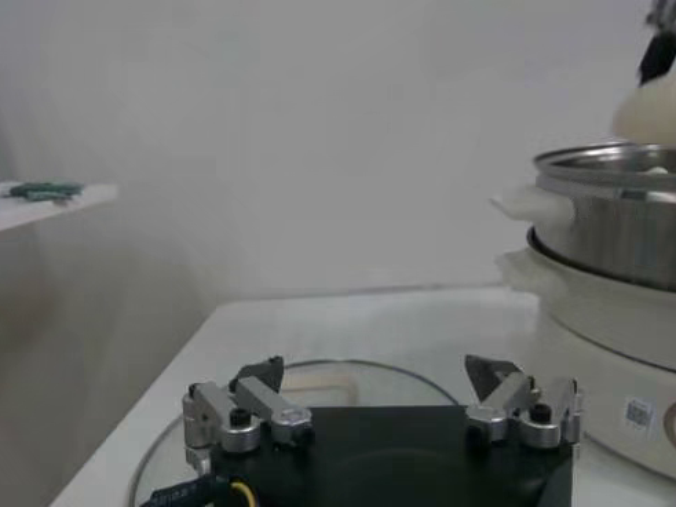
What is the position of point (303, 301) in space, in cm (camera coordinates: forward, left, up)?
(71.6, 5.3, -7.5)

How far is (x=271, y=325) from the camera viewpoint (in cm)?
63.5

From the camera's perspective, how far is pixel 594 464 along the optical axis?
0.328m

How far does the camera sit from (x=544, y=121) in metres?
0.630

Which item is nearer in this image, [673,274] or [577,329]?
[673,274]

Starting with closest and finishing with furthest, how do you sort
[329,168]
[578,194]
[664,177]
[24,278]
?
[664,177]
[578,194]
[329,168]
[24,278]

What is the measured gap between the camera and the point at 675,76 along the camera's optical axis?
1.041 feet

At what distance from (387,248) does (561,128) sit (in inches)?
11.91

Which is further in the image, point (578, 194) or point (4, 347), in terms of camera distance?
point (4, 347)

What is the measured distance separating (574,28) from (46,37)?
2.408 ft

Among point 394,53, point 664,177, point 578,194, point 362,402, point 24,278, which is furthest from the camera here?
point 24,278

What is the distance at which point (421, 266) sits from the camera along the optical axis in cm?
70.7

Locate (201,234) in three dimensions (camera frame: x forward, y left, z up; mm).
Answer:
(720, 214, 29)

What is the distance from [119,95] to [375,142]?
380 mm

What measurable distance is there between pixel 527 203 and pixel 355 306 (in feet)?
1.227

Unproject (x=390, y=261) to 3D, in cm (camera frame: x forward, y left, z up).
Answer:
(70.8, -8.3, -1.2)

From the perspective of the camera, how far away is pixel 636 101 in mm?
329

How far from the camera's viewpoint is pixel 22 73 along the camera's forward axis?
2.198 ft

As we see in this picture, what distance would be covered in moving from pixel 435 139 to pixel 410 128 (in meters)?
0.039

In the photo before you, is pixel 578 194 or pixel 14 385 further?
pixel 14 385

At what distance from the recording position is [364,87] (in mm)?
638

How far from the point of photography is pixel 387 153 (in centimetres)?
66.2

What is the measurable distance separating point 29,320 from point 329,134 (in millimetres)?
605
